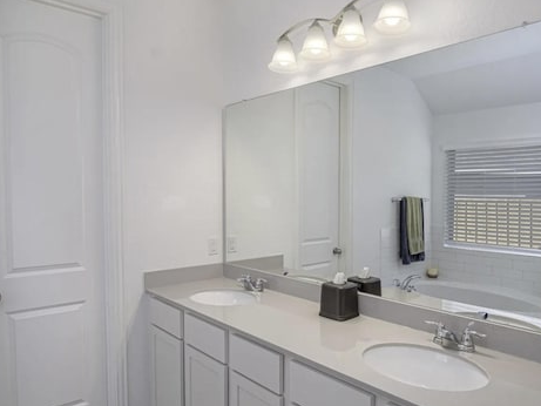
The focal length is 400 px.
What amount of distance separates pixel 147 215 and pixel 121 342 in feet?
2.35

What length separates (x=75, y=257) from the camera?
2.21m

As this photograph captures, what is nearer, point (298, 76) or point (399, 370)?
point (399, 370)

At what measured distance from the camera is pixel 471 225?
1.53 meters

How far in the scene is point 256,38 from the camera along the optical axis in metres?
2.41

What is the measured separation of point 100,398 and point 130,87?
1.74 metres

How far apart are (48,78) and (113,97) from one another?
0.31m

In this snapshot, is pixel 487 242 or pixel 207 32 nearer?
pixel 487 242

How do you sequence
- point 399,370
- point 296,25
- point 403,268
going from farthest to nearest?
point 296,25, point 403,268, point 399,370

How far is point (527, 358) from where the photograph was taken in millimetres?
1271

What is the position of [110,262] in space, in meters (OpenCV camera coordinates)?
(-0.87, 0.33, 2.25)

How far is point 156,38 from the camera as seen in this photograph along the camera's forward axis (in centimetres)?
238

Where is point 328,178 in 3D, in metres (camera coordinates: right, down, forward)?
(0.29, -0.12, 2.05)

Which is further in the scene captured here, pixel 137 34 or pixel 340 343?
pixel 137 34

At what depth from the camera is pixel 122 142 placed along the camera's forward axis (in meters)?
2.26

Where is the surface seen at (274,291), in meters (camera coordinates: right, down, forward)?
(0.02, 0.51, 2.30)

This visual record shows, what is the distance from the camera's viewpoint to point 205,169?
8.51ft

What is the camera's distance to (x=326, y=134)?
2056 mm

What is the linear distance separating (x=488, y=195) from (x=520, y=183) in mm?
130

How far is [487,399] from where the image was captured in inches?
40.5

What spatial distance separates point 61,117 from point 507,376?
2.27 metres

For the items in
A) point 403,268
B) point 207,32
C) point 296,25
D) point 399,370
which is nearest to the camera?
point 399,370

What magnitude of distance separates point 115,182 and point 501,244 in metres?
1.88
